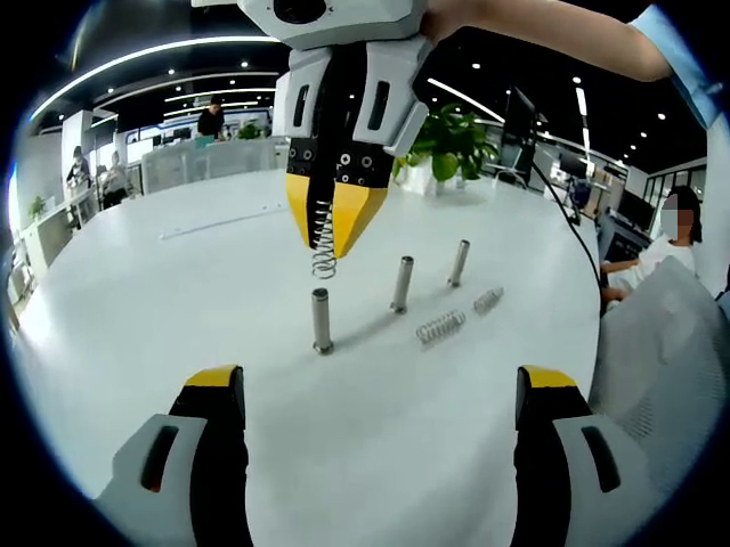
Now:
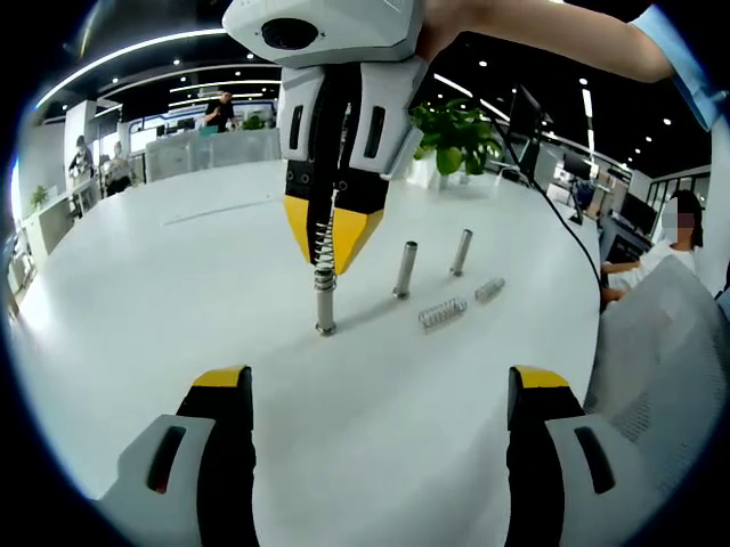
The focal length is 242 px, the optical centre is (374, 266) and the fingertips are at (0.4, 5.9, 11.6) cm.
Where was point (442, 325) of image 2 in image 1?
[441, 340]
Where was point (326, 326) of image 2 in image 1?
[323, 344]
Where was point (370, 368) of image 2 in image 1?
[368, 386]
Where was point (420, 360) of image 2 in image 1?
[419, 377]
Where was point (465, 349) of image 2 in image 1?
[464, 363]
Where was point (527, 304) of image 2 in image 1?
[526, 312]
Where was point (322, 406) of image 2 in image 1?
[320, 424]
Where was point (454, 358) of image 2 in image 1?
[453, 373]
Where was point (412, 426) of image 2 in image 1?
[411, 443]
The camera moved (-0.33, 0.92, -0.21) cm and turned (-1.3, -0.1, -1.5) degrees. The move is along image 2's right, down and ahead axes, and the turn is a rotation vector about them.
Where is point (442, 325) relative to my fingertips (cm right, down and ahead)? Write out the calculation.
In image 1: (441, 340)
Lens distortion: too large to triangulate
Depth: about 21.1 cm
Right of the camera: about 6.3 cm
Down from the camera: about 5.5 cm
Offset = (right, down, depth) - fingertips = (6.3, 5.5, 21.1) - (0.4, 5.9, 11.6) = (5.9, -0.4, 9.5) cm
Would closing now pinch that exact spot? no
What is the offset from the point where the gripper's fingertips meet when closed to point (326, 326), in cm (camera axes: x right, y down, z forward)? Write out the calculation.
In image 1: (323, 344)
Lens distortion: too large to triangulate
Depth: about 18.1 cm
Right of the camera: about -3.7 cm
Down from the camera: about 4.7 cm
Offset = (right, down, depth) - fingertips = (-3.7, 4.7, 18.1) - (0.4, 5.9, 11.6) = (-4.1, -1.2, 6.5) cm
Would closing now pinch that exact spot? no
